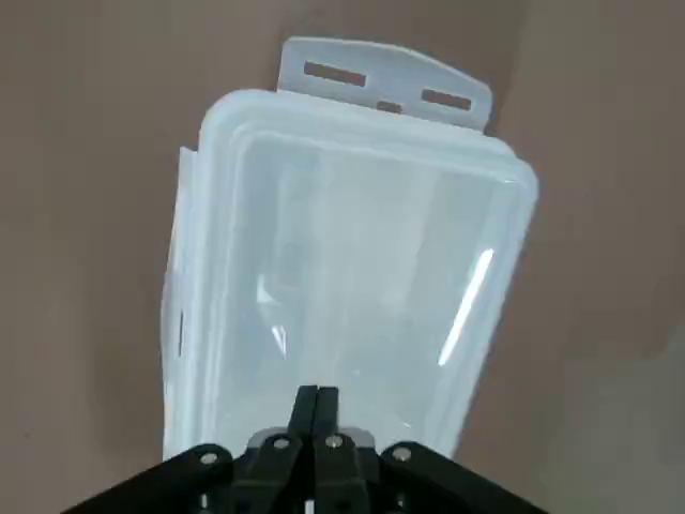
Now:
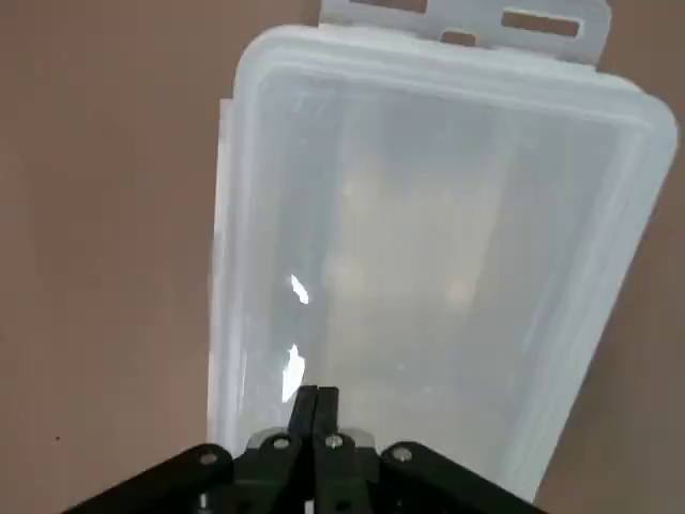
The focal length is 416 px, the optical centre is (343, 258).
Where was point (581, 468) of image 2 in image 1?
[505, 447]
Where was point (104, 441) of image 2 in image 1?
[75, 440]
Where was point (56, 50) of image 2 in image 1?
[41, 84]
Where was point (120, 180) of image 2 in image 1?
[98, 199]
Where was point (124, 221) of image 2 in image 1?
[101, 235]
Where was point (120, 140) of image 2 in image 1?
[99, 164]
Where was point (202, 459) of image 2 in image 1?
on the gripper
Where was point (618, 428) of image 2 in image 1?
[533, 412]
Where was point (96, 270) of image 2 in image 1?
[73, 280]
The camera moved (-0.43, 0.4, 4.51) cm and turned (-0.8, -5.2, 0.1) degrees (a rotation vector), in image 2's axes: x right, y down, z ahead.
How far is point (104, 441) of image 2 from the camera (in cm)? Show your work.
Match in image 1: (75, 440)
Lens distortion: small
With the camera's turn undone = (75, 440) rotated by (0.8, 5.2, -0.1) degrees = (127, 424)
Parallax in x = 127 - 104 = 23 px
Pixels from centre = 127 - 343 = -216 px
Depth = (focal length · move right - pixels from centre · move ahead) / parallax = (416 · (-0.43) - (-216) · 4.51) / 23 = (-178.88 - (-974.16)) / 23 = 795.28 / 23 = 34.6 cm
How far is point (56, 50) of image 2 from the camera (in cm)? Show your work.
Match in image 1: (41, 84)
Lens distortion: small
With the camera's turn undone = (41, 84) rotated by (0.8, 5.2, -0.1) degrees = (93, 88)
Parallax in y = 88 - 50 = 38 px
Pixels from centre = 88 - 258 = -170 px
Depth = (focal length · move down - pixels from centre · move ahead) / parallax = (416 · 0.4 - (-170) · 4.51) / 38 = (166.4 - (-766.7)) / 38 = 933.1 / 38 = 24.6 cm
